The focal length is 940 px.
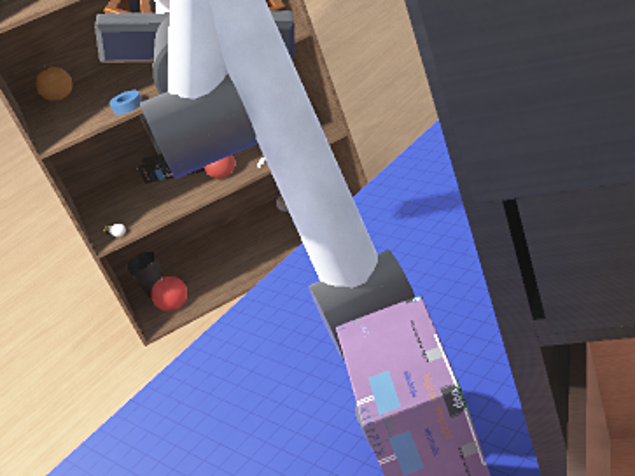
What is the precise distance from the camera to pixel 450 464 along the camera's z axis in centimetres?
54.1

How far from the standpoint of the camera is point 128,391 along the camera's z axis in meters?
1.975

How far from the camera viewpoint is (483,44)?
0.257m

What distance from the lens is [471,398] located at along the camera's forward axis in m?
0.732

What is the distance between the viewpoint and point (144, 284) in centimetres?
218.9

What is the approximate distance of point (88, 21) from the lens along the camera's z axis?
6.774 ft

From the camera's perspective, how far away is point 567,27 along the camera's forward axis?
24.8cm
